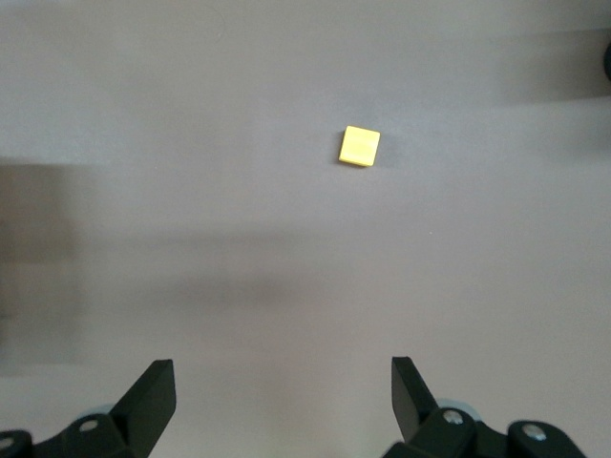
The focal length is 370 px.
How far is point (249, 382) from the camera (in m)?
0.646
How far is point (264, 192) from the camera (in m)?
0.596
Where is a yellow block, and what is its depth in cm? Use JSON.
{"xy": [359, 147], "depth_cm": 53.8}
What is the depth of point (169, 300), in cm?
63.0
